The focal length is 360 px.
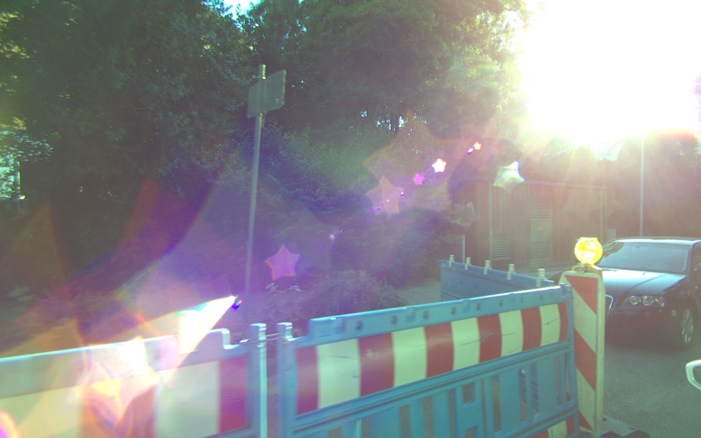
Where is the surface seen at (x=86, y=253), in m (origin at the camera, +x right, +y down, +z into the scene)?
(-5.03, 0.63, 6.91)

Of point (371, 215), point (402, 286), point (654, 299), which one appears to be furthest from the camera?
point (371, 215)

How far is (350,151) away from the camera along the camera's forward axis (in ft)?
31.5

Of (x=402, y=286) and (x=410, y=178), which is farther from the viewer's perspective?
(x=410, y=178)

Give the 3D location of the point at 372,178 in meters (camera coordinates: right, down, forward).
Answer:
(0.59, -1.02, 9.58)

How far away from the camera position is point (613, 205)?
57.7ft

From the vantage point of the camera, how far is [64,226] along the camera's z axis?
787 cm

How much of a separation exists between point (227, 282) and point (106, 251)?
232 centimetres

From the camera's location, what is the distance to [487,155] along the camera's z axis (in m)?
13.7

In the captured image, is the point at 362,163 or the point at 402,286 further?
the point at 362,163

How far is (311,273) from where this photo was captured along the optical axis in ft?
26.3

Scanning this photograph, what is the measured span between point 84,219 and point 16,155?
1.52 metres

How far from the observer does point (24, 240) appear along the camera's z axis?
632 cm

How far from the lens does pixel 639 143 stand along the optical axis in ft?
50.0

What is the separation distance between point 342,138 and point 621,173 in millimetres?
15167

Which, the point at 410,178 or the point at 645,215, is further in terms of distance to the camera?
the point at 645,215

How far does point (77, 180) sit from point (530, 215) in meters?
13.0

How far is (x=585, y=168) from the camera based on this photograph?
59.5 feet

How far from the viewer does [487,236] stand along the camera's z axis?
1121 cm

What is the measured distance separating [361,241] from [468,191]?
490cm

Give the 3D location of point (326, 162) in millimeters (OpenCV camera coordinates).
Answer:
(-586, -1315, 8867)

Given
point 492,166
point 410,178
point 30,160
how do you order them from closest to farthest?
point 30,160 → point 410,178 → point 492,166

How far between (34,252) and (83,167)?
2.51 m
